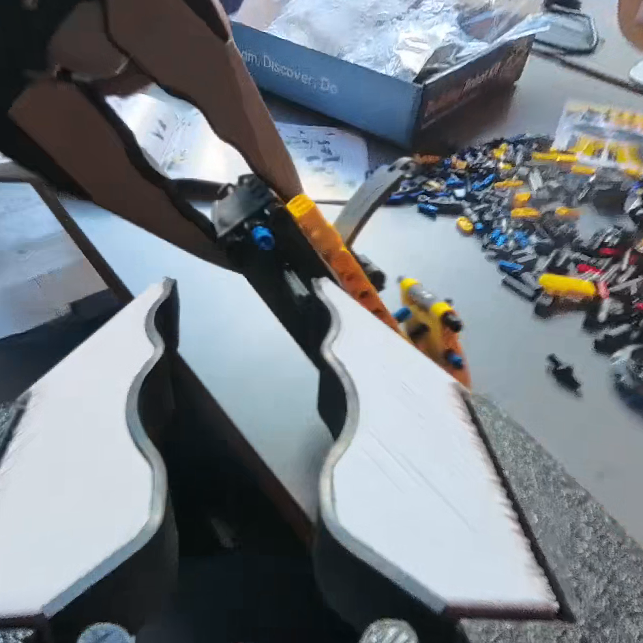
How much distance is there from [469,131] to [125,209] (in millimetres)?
437

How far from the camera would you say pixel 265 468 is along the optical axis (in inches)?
11.18

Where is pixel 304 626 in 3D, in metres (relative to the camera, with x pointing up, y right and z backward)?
(-0.198, -0.013, -0.350)

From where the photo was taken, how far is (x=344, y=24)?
2.035 ft

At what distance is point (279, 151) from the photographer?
20.0 cm

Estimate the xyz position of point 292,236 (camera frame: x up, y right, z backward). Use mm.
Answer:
(28, -11, -183)

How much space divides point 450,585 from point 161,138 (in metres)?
0.497

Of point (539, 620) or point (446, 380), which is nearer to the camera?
point (539, 620)

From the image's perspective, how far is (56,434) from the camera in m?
0.081

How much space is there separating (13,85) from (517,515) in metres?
0.198

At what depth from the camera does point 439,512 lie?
7.6cm

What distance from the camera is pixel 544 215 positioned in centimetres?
45.5

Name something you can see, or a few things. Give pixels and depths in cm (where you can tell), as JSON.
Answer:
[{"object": "assembly", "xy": [254, 232], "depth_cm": 18.3}, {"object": "open box", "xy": [388, 62]}, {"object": "orange beam", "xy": [332, 246], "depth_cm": 18.9}]

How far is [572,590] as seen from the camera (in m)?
0.069

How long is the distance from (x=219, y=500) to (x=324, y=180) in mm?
292

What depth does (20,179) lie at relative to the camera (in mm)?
440

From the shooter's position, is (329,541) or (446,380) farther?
(446,380)
